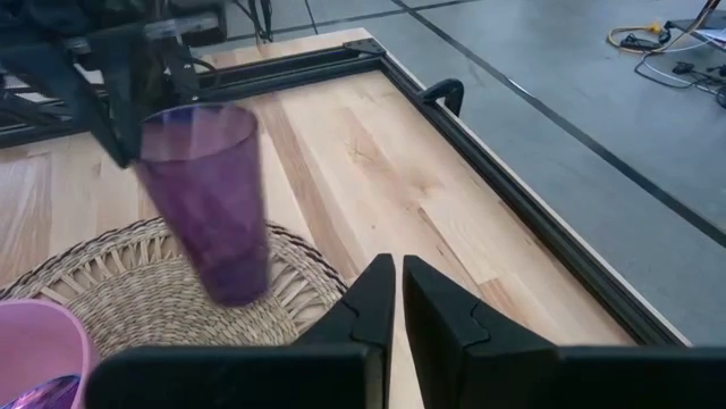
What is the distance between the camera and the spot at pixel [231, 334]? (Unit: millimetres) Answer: 314 millimetres.
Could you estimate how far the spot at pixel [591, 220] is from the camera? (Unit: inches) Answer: About 60.9 inches from the camera.
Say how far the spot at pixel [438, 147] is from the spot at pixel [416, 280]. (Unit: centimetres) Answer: roughly 43.0 centimetres
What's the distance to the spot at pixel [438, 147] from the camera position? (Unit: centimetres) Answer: The depth is 49.6 centimetres.
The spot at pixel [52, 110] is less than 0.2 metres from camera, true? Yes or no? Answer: no
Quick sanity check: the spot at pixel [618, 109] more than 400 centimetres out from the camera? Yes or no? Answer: no
